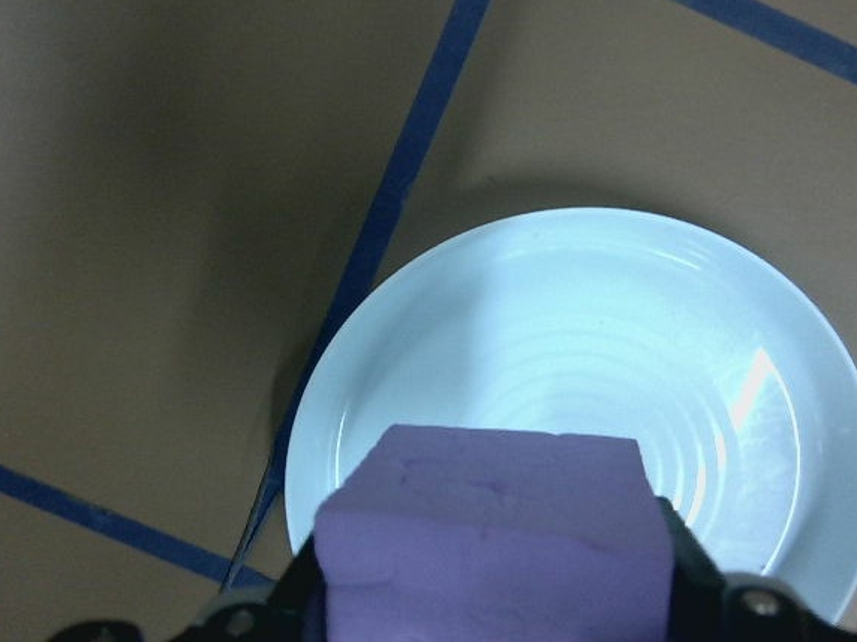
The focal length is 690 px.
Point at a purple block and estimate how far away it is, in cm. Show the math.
Position in the image: (481, 536)
Edge pixels: (315, 533), (667, 533)
Apparent size = 667 - 315 = 352 px
Physical size ≈ 6.0 cm
Distance = focal length * physical size / apparent size = 690 * 6.0 / 352 = 11.8 cm
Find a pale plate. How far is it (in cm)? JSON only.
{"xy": [604, 321], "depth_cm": 23.0}
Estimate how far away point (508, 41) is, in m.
0.220
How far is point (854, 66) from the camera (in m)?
0.219
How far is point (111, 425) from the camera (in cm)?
24.5
